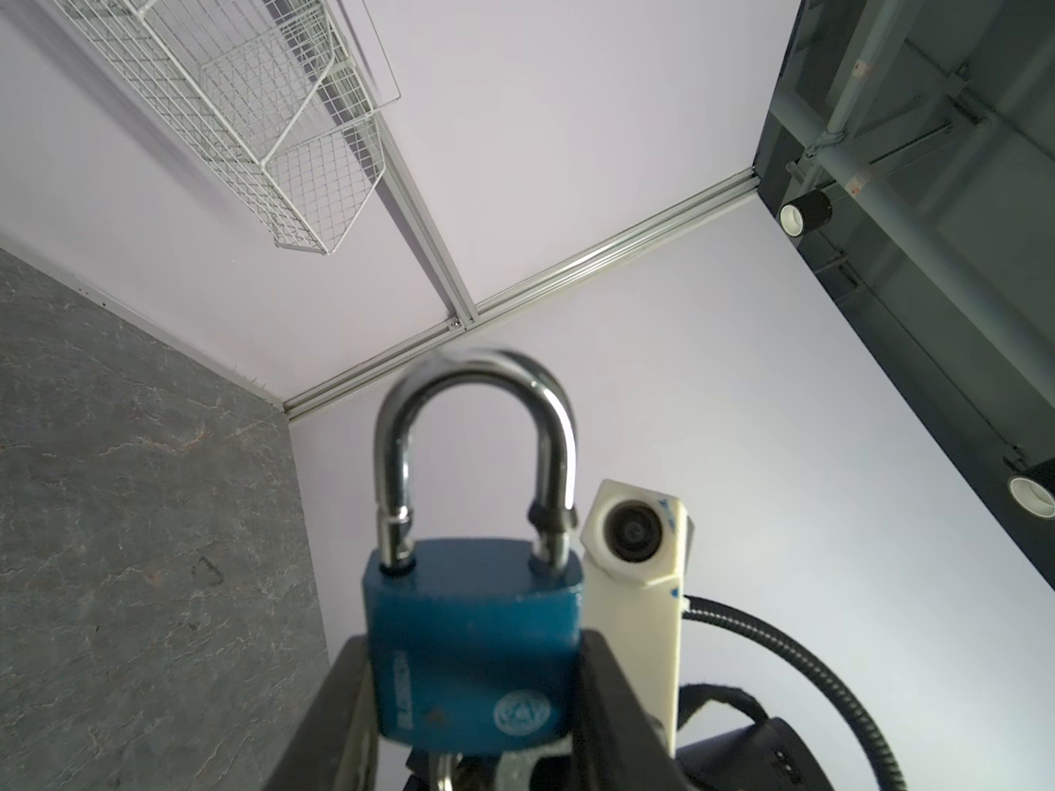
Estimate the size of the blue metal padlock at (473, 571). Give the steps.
Real size ≈ 6.7 cm
Opposite edges: (473, 349), (473, 754)
Size in pixels = 754 − 349 = 405 px
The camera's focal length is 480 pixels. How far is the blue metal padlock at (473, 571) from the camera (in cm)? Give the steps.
Depth = focal length × real size / size in pixels = 480 × 6.7 / 405 = 7.9 cm
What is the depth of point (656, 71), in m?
0.610
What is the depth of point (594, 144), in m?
0.676
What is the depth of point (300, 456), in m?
0.893
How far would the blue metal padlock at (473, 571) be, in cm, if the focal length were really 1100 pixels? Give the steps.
Depth = focal length × real size / size in pixels = 1100 × 6.7 / 405 = 18.2 cm
